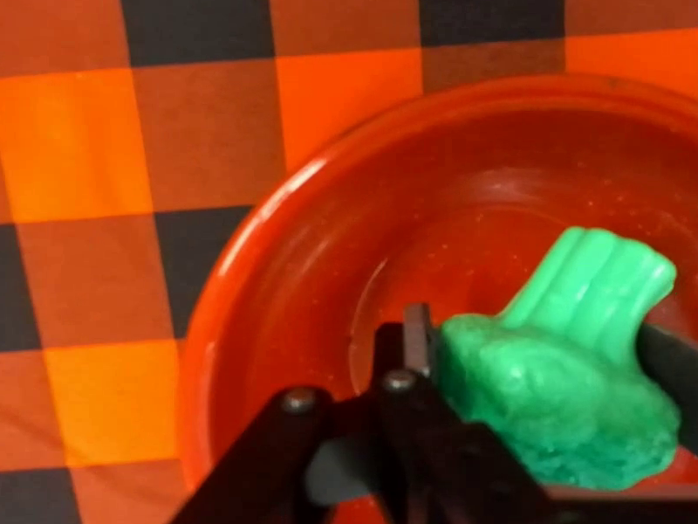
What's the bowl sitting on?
The bowl is sitting on a checkered cloth.
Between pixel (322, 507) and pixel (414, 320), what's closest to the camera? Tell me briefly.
Pixel (322, 507) is the nearer one.
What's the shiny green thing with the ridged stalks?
A toy vegetable, maybe broccoli
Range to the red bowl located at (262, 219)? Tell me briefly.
Maybe 13.8 cm.
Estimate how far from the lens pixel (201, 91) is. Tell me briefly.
Approximately 18.6 cm.
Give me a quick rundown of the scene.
A dark gripper is holding a green plastic-looking toy vegetable over a red bowl. The bowl rests on a cloth with orange, black and brownish-red checks.
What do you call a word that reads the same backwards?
a palindrome
